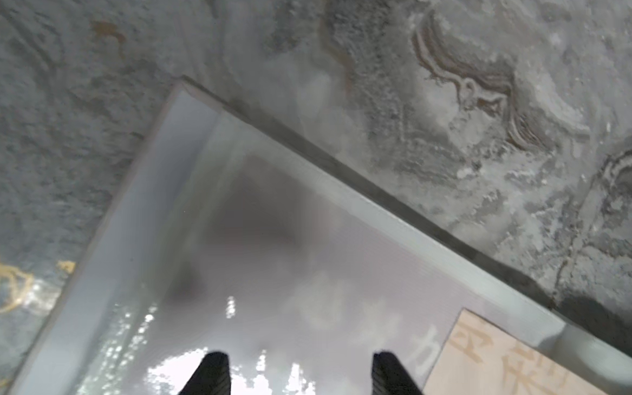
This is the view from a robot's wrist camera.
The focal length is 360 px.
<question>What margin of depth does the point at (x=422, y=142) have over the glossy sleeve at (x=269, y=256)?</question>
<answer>2.3 cm</answer>
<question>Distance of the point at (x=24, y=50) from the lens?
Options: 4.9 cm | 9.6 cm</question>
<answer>9.6 cm</answer>
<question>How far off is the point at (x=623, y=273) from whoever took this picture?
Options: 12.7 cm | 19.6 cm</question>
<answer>19.6 cm</answer>
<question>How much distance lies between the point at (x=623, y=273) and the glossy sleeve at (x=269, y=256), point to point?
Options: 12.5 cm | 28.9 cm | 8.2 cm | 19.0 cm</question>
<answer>19.0 cm</answer>
